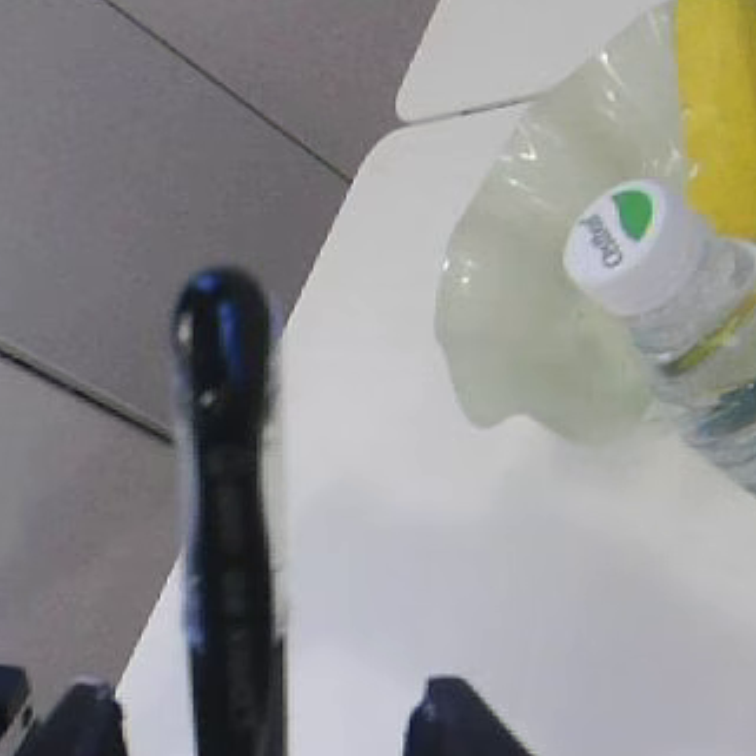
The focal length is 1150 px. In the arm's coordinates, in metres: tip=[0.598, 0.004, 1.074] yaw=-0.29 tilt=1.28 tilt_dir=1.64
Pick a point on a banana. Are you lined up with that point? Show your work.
Banana: pixel (735, 95)
Where the gripper would land if it went straight down: (256, 713)
Gap right in the picture ≈ 0.012 m
Gap up in the picture ≈ 0.363 m
Picture right, in the arm's axes = (cos(yaw), sin(yaw)) = (cos(-0.29), sin(-0.29)) = (0.958, -0.286)
Picture up, in the arm's axes = (-sin(yaw), cos(yaw)) = (0.286, 0.958)
Move = gap right × picture right + gap up × picture up = 0.012 × (0.958, -0.286) + 0.363 × (0.286, 0.958) = (0.115, 0.344) m
Goal = tip + move = (0.598, 0.004) + (0.115, 0.344) = (0.713, 0.348) m
Distance to move = √(0.115² + 0.344²) = 0.363 m
Lined up (within 0.02 m)? 0.363 ≥ 0.02, so no
